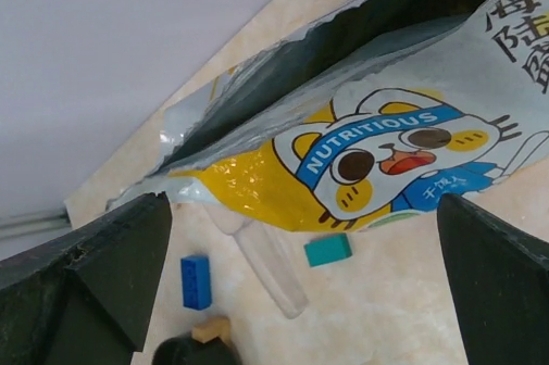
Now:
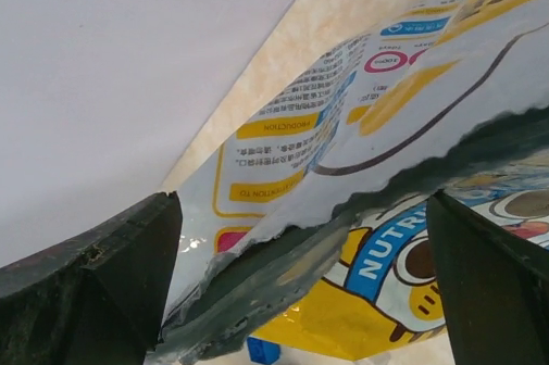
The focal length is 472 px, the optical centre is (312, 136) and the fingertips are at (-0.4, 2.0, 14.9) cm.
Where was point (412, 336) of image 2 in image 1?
[334, 221]
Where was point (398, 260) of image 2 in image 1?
[334, 162]
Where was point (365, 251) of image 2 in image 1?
[314, 151]
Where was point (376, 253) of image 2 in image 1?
[320, 154]
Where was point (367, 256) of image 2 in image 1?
[314, 155]
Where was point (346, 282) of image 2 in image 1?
[297, 171]
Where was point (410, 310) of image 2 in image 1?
[336, 201]
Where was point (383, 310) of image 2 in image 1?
[317, 197]
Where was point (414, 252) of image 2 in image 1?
[346, 159]
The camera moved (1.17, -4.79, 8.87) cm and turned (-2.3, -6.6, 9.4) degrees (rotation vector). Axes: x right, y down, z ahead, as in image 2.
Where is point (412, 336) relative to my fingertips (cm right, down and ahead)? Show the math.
Same point in image 1: (334, 221)
Lens distortion: small
With the camera's turn undone = (334, 221) rotated by (2.3, 6.6, -9.4) degrees = (401, 193)
Disparity in y = 193 − 336 = -143 px
Pixels from centre = 193 − 136 = 57 px
Depth = (focal length × move down − pixels from centre × move ahead) / disparity = (472 × (-4.79) − 57 × 8.87) / (-143) = (-2260.88 − 505.59) / (-143) = -2766.47 / (-143) = 19.3 cm
Right of the camera = (x − centre x) × depth / focal length = (412 − 312) × 19.3 / 472 = 4.1 cm
Down from the camera = (y − centre y) × depth / focal length = (336 − 136) × 19.3 / 472 = 8.2 cm
From the fingertips = (right, down, depth) − fingertips = (4.1, 8.2, 19.3) − (-0.4, 2.0, 14.9) = (4.5, 6.2, 4.4) cm
Would the fingertips close on that exact spot? no
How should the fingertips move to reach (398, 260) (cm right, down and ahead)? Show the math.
Same point in image 1: (334, 162)
Lens distortion: small
With the camera's turn undone = (334, 162) rotated by (2.3, 6.6, -9.4) degrees = (391, 135)
Disparity in y = 135 − 260 = -125 px
Pixels from centre = 135 − 136 = -1 px
Depth = (focal length × move down − pixels from centre × move ahead) / disparity = (472 × (-4.79) − (-1) × 8.87) / (-125) = (-2260.88 − (-8.87)) / (-125) = -2252.01 / (-125) = 18.0 cm
Right of the camera = (x − centre x) × depth / focal length = (398 − 312) × 18.0 / 472 = 3.3 cm
Down from the camera = (y − centre y) × depth / focal length = (260 − 136) × 18.0 / 472 = 4.7 cm
From the fingertips = (right, down, depth) − fingertips = (3.3, 4.7, 18.0) − (-0.4, 2.0, 14.9) = (3.7, 2.7, 3.1) cm
Would the fingertips close on that exact spot? no
